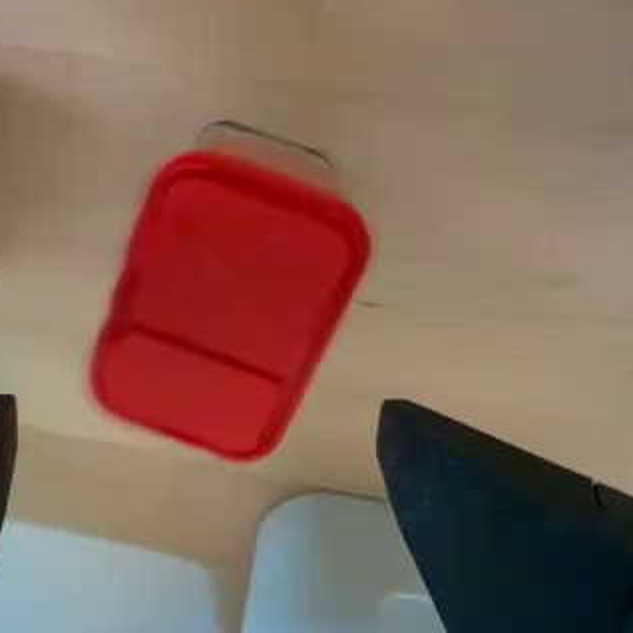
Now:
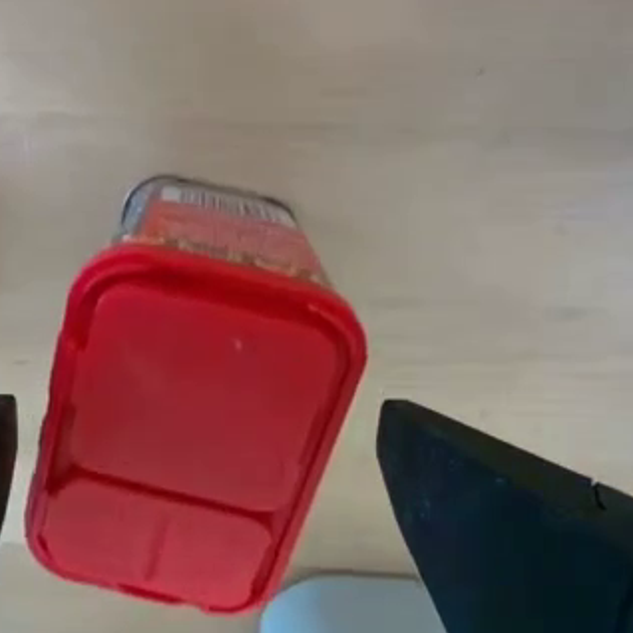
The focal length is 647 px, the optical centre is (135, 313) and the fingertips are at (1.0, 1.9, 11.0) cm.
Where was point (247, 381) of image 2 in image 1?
[278, 266]
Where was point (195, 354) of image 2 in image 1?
[241, 239]
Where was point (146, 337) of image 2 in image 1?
[205, 221]
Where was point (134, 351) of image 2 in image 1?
[194, 233]
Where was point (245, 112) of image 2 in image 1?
[302, 74]
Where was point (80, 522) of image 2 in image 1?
[134, 365]
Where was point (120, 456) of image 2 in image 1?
[173, 316]
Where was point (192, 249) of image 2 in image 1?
[248, 158]
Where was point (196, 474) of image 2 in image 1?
[228, 336]
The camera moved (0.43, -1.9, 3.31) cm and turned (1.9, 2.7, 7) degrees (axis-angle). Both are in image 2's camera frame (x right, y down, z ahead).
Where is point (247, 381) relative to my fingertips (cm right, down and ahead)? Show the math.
In image 1: (278, 266)
Lens distortion: small
Corrected for the turn = (278, 266) rotated by (-1.9, -2.7, -7) degrees = (241, 273)
Shift in y = 273 - 381 = -108 px
Pixels from centre = 273 - 313 = -40 px
Depth = (focal length * move down - pixels from centre * move ahead) / shift = (647 * (-1.9) - (-40) * 3.31) / (-108) = (-1229.3 - (-132.4)) / (-108) = -1096.9 / (-108) = 10.2 cm
Right of the camera = (x - centre x) * depth / focal length = (247 - 135) * 10.2 / 647 = 1.8 cm
Down from the camera = (y - centre y) * depth / focal length = (381 - 313) * 10.2 / 647 = 1.1 cm
From the fingertips = (right, down, depth) - fingertips = (1.8, 1.1, 10.2) - (1.0, 1.9, 11.0) = (0.8, -0.8, -0.8) cm
Between the fingers? maybe
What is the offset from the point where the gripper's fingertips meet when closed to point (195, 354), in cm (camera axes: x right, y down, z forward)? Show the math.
In image 1: (241, 239)
Lens distortion: small
Corrected for the turn = (241, 239) rotated by (-1.9, -2.7, -7) degrees = (201, 251)
Shift in y = 251 - 354 = -103 px
Pixels from centre = 251 - 313 = -62 px
Depth = (focal length * move down - pixels from centre * move ahead) / shift = (647 * (-1.9) - (-62) * 3.31) / (-103) = (-1229.3 - (-205.22)) / (-103) = -1024.08 / (-103) = 9.9 cm
Right of the camera = (x - centre x) * depth / focal length = (195 - 135) * 9.9 / 647 = 0.9 cm
Down from the camera = (y - centre y) * depth / focal length = (354 - 313) * 9.9 / 647 = 0.6 cm
From the fingertips = (right, down, depth) - fingertips = (0.9, 0.6, 9.9) - (1.0, 1.9, 11.0) = (-0.1, -1.3, -1.1) cm
Between the fingers? maybe
